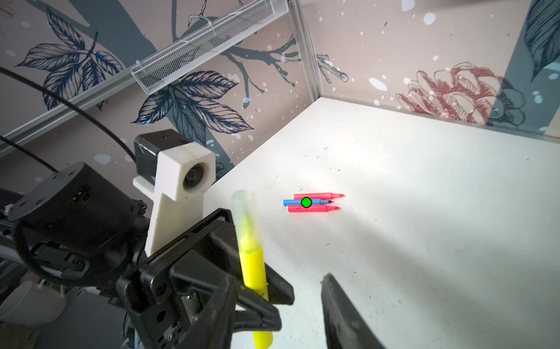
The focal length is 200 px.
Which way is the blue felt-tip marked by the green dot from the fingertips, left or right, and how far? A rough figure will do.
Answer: right by 7 centimeters
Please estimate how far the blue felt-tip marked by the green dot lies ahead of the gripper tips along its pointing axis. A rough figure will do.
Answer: ~32 centimeters
